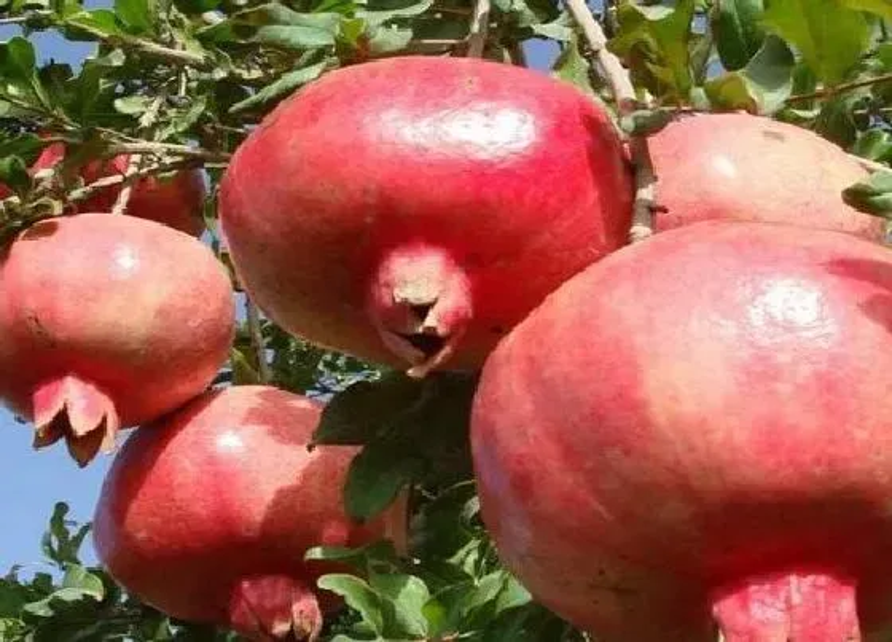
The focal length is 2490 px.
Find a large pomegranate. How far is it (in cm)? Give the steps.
Position in the image: (421, 206)
Opposite edges: (230, 244), (625, 164)
Size in pixels = √((625 − 230)² + (244 − 164)²) = 403 px
Physical size ≈ 10.3 cm
Distance from the camera = focal length × physical size ÷ size in pixels = 2490 × 10.3 ÷ 403 = 63.6 cm
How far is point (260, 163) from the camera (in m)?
0.653
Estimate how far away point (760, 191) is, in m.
0.698
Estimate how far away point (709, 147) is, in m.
0.701
